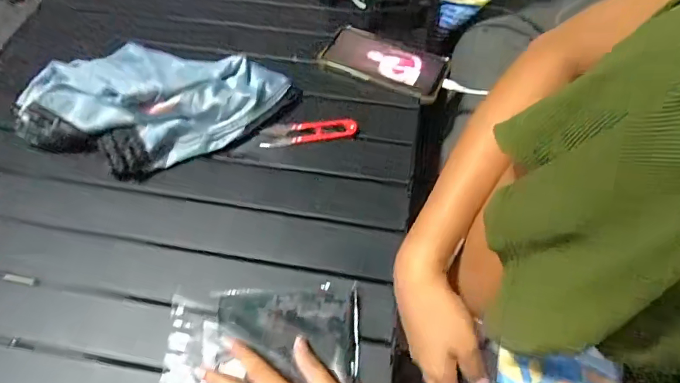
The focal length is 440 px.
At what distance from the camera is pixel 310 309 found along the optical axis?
1.327 ft

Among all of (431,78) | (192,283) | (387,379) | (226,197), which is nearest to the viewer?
(387,379)

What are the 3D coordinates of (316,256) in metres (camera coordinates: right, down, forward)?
(-0.025, 0.068, 0.453)

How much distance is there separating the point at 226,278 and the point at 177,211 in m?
0.101

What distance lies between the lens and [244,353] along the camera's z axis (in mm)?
373

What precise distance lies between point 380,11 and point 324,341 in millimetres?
526

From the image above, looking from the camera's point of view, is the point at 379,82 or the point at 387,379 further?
the point at 379,82

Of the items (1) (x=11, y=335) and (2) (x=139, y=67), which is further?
(2) (x=139, y=67)

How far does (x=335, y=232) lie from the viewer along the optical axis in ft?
1.527

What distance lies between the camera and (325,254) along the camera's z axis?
1.491ft

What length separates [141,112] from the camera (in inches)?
19.63

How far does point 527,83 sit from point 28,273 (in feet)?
1.662

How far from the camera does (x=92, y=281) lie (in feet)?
1.434

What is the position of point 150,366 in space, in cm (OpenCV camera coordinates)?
(-17.2, 15.9, 39.5)

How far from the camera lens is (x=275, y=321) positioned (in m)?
0.401

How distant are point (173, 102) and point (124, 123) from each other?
5.9 cm

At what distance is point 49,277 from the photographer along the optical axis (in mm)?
442

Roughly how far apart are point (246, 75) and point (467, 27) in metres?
0.373

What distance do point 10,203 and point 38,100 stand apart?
12.1 centimetres

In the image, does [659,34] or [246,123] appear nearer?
[659,34]

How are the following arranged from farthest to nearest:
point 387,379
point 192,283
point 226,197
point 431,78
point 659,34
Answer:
point 431,78 → point 226,197 → point 192,283 → point 387,379 → point 659,34

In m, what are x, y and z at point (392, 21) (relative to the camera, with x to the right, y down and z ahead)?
(0.086, -0.277, 0.709)

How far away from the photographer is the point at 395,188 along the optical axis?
1.606 feet
